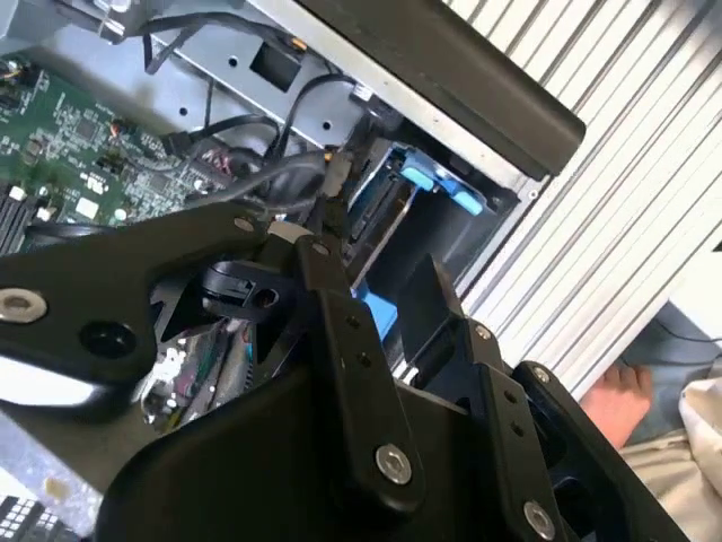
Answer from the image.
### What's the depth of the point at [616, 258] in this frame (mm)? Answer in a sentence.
The camera's distance to the point at [616, 258] comes out to 429mm.

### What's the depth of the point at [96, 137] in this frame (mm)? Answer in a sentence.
The camera's distance to the point at [96, 137] comes out to 320mm.

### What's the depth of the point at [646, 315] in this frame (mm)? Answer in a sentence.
The camera's distance to the point at [646, 315] comes out to 460mm.

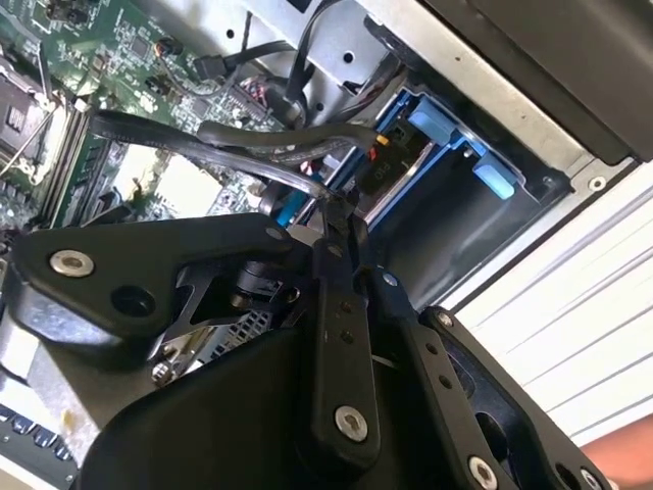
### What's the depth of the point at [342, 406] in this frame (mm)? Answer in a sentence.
The camera's distance to the point at [342, 406] comes out to 66mm.

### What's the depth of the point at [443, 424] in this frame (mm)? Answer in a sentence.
The camera's distance to the point at [443, 424] comes out to 69mm.

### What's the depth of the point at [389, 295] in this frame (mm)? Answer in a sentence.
The camera's distance to the point at [389, 295] comes out to 112mm.

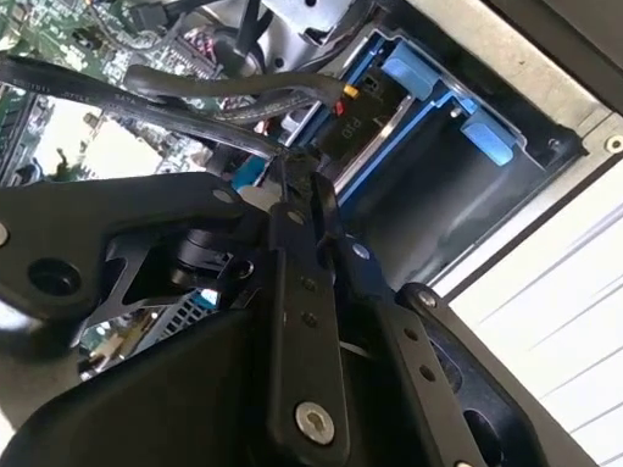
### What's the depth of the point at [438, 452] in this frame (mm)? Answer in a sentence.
The camera's distance to the point at [438, 452] comes out to 68mm.

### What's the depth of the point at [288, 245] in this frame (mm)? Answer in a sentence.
The camera's distance to the point at [288, 245] comes out to 102mm.

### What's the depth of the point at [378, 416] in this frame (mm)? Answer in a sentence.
The camera's distance to the point at [378, 416] comes out to 80mm.

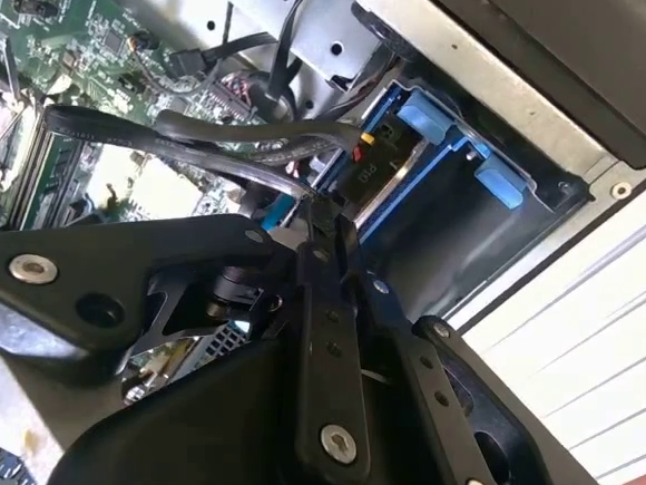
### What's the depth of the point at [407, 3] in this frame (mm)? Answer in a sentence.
The camera's distance to the point at [407, 3] comes out to 116mm.

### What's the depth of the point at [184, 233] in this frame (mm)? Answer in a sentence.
The camera's distance to the point at [184, 233] comes out to 97mm.

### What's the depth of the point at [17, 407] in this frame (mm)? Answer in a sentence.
The camera's distance to the point at [17, 407] comes out to 63mm.

